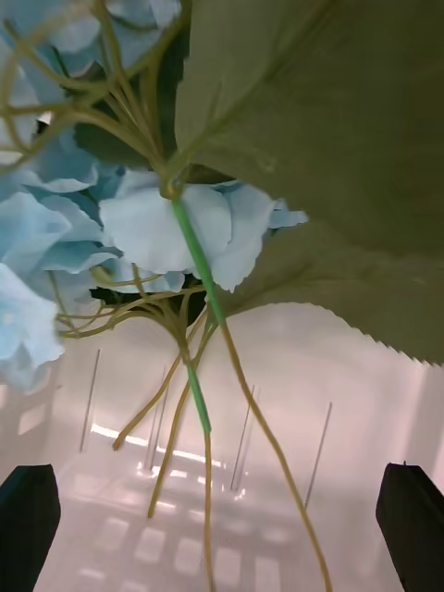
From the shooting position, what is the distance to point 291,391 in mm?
237

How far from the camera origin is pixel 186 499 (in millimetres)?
247

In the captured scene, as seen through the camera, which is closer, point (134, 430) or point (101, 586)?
point (101, 586)

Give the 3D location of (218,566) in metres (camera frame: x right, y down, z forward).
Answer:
(-0.001, 0.169, 0.224)

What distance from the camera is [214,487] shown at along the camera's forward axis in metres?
0.24

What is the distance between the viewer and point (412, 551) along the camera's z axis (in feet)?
0.28

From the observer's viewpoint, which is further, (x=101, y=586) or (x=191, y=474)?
(x=191, y=474)

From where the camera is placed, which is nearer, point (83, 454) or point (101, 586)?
point (101, 586)

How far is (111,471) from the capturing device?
0.823 feet

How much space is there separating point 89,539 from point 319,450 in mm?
157

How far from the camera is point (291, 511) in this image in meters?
0.24

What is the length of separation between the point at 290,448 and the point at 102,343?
0.14 m

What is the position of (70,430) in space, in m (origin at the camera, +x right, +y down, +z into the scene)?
(-0.104, 0.094, 0.252)

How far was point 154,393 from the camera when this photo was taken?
0.25 m

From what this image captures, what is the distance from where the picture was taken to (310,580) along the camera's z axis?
22.6 centimetres

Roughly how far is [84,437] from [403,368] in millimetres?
219

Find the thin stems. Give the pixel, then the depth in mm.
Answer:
[194,378], 241 mm

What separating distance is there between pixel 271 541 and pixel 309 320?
150 millimetres
